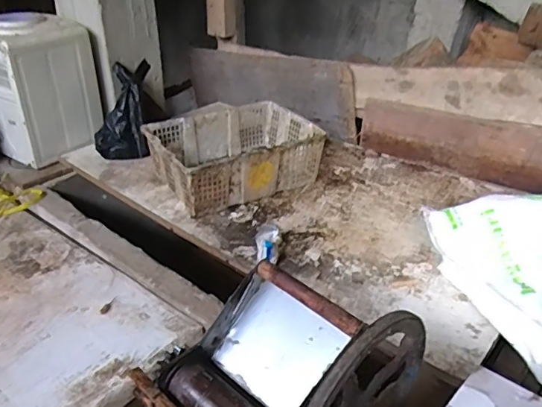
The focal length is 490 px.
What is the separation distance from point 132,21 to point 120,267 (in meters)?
0.950

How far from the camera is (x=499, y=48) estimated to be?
8.092 ft

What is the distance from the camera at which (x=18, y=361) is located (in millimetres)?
951

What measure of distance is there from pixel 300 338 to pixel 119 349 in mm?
500

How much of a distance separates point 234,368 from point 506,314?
0.584 meters

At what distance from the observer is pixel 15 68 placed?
56.73 inches

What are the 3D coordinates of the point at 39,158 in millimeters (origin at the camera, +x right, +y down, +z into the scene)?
(-765, -148, 1588)

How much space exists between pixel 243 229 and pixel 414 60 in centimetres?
80.6

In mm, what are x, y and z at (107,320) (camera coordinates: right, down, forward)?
(-354, 254, 1048)

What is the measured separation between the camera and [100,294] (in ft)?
3.677

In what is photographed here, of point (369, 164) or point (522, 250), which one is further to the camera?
point (369, 164)

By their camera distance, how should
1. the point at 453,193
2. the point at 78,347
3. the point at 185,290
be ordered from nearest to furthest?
the point at 78,347, the point at 185,290, the point at 453,193

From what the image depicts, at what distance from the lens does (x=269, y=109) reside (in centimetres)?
168.9

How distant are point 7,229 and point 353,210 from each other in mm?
969

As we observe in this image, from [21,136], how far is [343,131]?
111.7 centimetres

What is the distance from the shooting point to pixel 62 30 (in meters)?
1.572

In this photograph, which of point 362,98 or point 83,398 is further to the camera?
point 362,98

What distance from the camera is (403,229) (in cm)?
131.2

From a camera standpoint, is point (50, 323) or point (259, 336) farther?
point (50, 323)

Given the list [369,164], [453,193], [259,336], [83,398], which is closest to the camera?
[259,336]

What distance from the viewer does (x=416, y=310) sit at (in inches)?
41.16

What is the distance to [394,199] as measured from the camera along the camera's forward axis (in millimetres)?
1439

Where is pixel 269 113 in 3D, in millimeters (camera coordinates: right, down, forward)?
(-7, -308, 1690)
